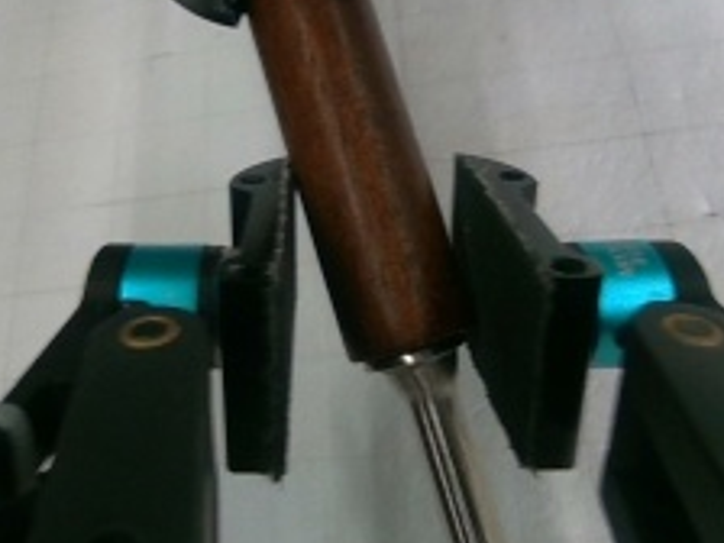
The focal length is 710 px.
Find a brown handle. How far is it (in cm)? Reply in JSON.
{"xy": [315, 30], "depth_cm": 8.6}
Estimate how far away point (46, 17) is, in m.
0.198
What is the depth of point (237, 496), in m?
0.135
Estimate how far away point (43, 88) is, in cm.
18.8
